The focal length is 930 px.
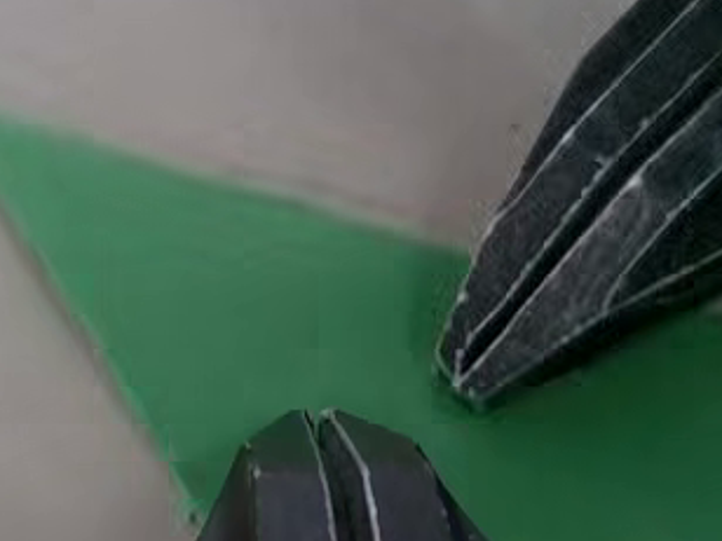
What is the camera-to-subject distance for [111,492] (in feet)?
0.328

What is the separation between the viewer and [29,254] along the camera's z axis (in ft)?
0.387

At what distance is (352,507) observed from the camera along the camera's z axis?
0.070 m

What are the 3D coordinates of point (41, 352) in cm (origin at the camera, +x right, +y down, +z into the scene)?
(-3.9, 1.0, 11.0)

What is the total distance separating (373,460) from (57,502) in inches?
1.71

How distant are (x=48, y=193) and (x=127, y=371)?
0.032 metres

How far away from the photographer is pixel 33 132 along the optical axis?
0.132 metres

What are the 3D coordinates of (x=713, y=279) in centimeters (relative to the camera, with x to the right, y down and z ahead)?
(3.8, 0.1, 10.6)

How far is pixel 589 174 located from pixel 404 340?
30 millimetres

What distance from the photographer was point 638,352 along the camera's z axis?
127 mm

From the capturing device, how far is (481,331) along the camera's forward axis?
0.111 metres

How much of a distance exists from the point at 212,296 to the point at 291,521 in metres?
0.055

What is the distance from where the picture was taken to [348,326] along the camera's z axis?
117 mm

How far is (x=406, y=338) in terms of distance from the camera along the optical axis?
11.9 cm

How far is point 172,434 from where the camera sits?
0.331 feet

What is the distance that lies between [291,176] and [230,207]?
0.012 m

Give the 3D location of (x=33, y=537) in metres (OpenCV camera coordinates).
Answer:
(-0.036, 0.029, 0.096)
